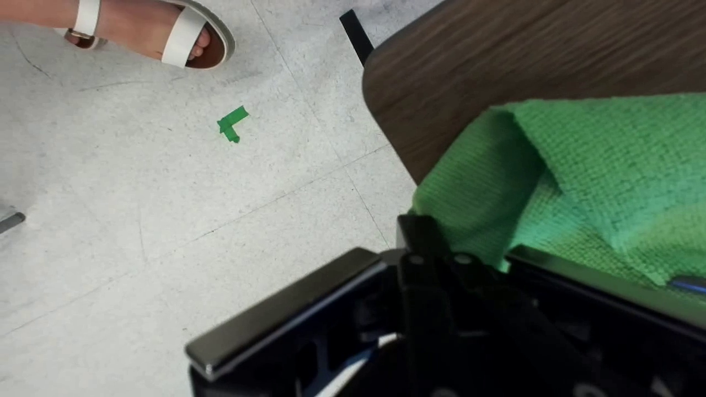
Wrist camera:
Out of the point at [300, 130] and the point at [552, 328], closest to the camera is the point at [552, 328].
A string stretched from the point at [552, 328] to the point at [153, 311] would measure 1237 mm.
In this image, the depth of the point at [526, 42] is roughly 138 mm.
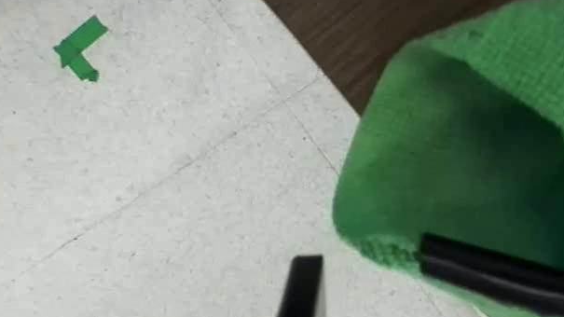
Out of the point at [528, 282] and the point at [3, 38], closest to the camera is the point at [528, 282].
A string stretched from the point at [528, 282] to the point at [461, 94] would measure 49 mm.
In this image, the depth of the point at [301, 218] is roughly 1027 mm.
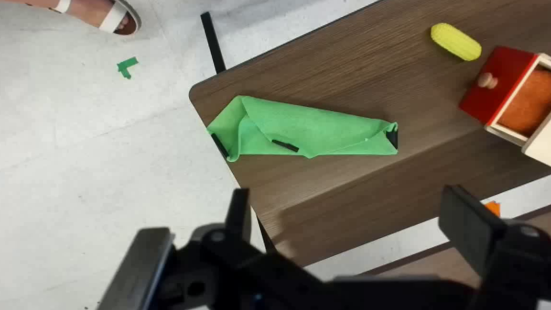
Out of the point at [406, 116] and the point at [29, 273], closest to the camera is the point at [406, 116].
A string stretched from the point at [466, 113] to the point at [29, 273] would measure 1924 mm.
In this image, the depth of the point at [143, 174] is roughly 1475 mm.
